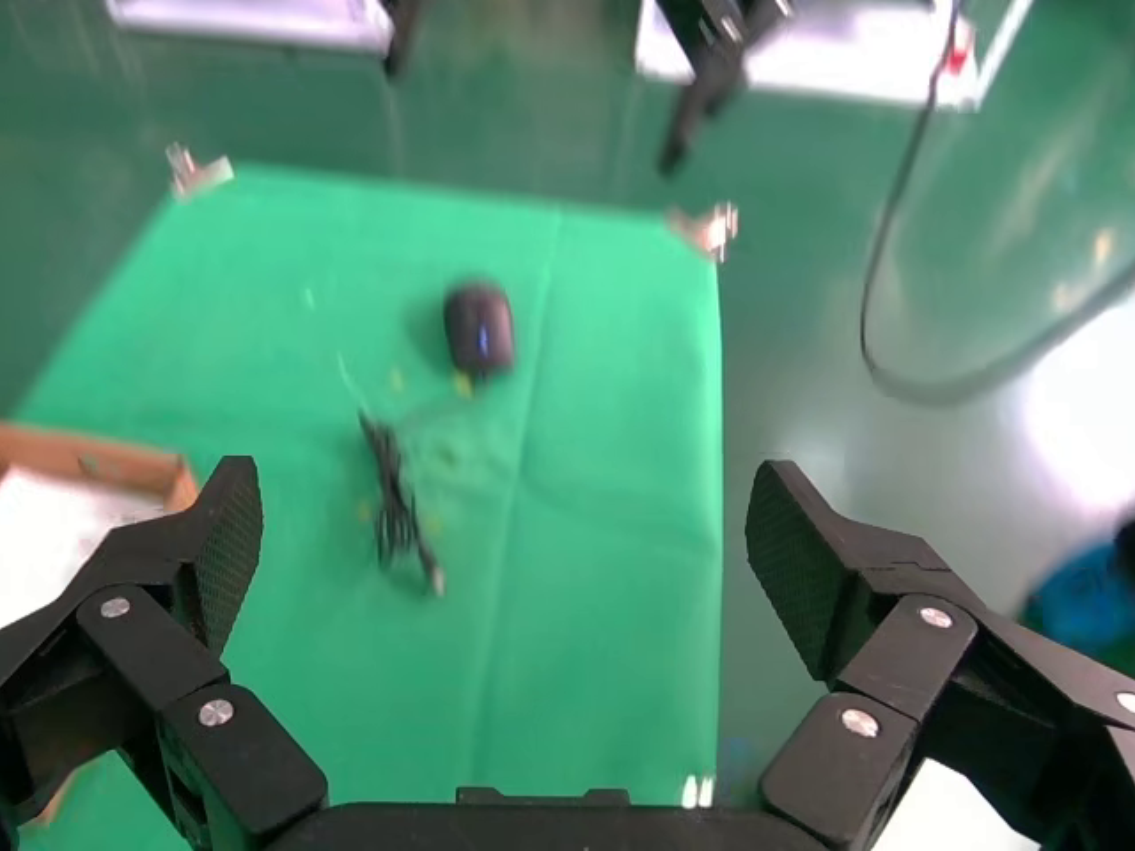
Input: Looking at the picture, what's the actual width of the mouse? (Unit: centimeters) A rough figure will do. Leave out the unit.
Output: 5
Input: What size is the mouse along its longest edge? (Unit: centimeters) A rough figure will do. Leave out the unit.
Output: 8
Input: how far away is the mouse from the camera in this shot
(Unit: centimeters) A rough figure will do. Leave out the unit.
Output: 62
